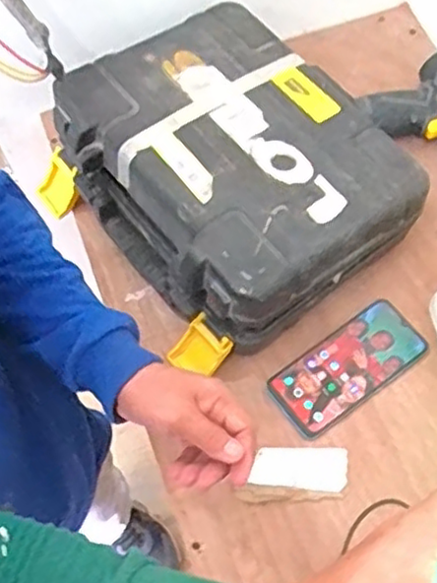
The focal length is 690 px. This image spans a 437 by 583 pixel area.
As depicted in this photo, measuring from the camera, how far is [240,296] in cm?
59.2

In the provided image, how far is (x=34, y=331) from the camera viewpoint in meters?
0.551

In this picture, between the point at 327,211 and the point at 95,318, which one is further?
the point at 327,211

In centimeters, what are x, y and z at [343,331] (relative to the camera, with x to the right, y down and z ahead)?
(13.0, 4.1, 70.7)

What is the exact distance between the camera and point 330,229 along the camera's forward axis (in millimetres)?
627

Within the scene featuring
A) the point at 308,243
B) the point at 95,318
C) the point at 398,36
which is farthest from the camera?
the point at 398,36

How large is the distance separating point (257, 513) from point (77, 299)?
0.877 feet

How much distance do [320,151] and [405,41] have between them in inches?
12.37

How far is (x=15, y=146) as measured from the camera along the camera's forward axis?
0.892 metres

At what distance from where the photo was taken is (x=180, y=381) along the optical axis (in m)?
0.526

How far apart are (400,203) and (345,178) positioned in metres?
0.057

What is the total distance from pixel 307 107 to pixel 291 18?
0.203 meters

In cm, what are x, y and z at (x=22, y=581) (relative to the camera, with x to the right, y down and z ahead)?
(-9.1, 13.5, 31.5)

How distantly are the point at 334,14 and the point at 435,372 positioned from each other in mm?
468

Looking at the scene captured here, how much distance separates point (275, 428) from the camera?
0.673 meters

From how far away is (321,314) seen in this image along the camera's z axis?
0.720m

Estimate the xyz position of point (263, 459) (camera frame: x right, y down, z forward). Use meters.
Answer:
(0.043, 0.161, 0.650)

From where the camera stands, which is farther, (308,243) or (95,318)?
(308,243)

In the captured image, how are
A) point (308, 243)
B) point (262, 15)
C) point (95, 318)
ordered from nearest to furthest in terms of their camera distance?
point (95, 318) < point (308, 243) < point (262, 15)

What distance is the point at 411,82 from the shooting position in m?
0.865

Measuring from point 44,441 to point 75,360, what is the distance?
0.136m

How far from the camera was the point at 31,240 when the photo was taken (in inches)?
21.99

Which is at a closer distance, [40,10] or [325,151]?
[325,151]
